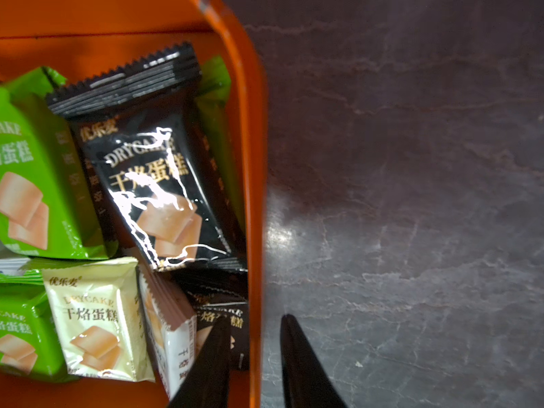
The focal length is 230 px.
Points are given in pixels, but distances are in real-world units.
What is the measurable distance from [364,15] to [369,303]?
0.453ft

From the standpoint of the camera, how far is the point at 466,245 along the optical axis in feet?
0.421

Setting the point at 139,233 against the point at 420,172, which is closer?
the point at 139,233

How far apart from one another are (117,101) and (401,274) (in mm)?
156

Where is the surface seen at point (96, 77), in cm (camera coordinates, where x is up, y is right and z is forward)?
(4.0, -5.9, 7.1)

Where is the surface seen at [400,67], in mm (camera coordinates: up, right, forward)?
(52, 51, 96)

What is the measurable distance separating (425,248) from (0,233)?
8.08 inches

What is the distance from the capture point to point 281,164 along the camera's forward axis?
0.373 feet

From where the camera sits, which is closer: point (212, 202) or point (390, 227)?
point (212, 202)

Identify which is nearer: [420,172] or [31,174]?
[31,174]

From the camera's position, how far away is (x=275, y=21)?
0.298 ft

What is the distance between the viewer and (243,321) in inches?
4.96

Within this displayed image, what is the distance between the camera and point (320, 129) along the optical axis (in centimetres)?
10.7

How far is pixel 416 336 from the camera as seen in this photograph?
0.156 metres

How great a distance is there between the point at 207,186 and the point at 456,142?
0.355 feet

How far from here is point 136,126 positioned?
7.4 centimetres

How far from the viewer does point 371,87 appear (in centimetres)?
9.9

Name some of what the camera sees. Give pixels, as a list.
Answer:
- black packet [217,312]
